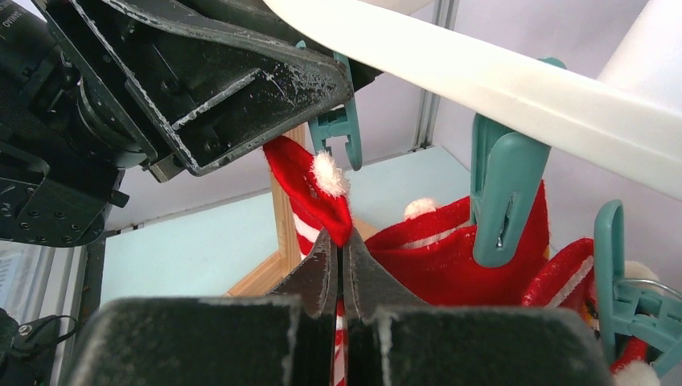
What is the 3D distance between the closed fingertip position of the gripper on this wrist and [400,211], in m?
0.516

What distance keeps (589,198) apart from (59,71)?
1.972 feet

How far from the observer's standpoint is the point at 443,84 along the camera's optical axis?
92 millimetres

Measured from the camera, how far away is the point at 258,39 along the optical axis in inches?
4.77

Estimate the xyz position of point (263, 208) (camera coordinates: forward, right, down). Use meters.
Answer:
(0.657, -0.153, 0.029)

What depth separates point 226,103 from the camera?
144 millimetres

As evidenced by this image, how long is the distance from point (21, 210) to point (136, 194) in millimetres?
481

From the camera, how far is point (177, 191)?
68.4cm

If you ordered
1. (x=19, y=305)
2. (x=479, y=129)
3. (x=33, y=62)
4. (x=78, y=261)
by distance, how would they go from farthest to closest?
1. (x=78, y=261)
2. (x=19, y=305)
3. (x=33, y=62)
4. (x=479, y=129)

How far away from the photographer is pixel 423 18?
0.660 m

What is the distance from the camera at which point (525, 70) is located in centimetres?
7.8

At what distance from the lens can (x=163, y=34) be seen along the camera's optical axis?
137mm

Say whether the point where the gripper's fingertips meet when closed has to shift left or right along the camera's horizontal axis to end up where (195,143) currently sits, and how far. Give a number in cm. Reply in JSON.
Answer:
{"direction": "left", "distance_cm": 6.4}

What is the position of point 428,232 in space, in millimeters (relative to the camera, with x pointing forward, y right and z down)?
(142, 35, 16)

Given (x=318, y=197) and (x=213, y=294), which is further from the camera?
(x=213, y=294)

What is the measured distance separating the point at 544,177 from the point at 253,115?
1.817 ft

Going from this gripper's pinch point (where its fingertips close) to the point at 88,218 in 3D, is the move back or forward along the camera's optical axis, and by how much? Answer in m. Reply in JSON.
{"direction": "forward", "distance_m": 0.081}

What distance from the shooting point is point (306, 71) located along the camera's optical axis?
12.1 cm

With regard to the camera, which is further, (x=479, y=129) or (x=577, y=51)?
(x=577, y=51)

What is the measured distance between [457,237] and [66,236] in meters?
0.257

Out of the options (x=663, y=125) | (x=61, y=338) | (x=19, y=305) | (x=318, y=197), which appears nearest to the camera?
(x=663, y=125)

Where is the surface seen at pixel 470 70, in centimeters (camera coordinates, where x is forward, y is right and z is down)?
(8.6, 3.2, -3.1)

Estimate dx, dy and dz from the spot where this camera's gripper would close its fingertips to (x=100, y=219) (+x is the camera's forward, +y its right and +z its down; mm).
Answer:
(93, -170, 2)

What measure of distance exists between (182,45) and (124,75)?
36 millimetres

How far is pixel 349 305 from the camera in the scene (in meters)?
0.070

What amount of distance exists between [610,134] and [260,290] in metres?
0.488

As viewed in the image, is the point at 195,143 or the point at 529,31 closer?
the point at 195,143
